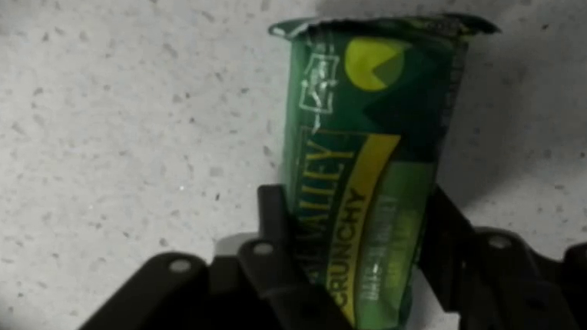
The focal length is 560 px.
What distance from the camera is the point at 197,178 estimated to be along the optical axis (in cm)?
17.2

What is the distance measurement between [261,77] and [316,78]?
0.032 m

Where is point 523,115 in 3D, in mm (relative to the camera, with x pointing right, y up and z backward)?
(68, 15, -173)

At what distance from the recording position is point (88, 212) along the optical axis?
17.4 centimetres

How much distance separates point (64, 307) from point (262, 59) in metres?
0.110

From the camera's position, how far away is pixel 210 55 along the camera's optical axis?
0.157 m

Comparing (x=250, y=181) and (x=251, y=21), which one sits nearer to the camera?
(x=251, y=21)

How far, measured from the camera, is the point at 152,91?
16.0 centimetres

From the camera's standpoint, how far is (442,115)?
138mm

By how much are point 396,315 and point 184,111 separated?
8.4cm

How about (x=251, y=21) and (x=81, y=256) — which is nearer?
(x=251, y=21)

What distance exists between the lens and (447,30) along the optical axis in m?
0.132

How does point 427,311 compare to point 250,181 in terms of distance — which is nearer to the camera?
point 250,181

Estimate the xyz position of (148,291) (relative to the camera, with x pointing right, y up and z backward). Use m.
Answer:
(-0.028, -0.025, -0.108)

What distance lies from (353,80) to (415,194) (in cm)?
3.5

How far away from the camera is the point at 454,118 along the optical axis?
0.172 m

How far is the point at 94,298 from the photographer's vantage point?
0.188m
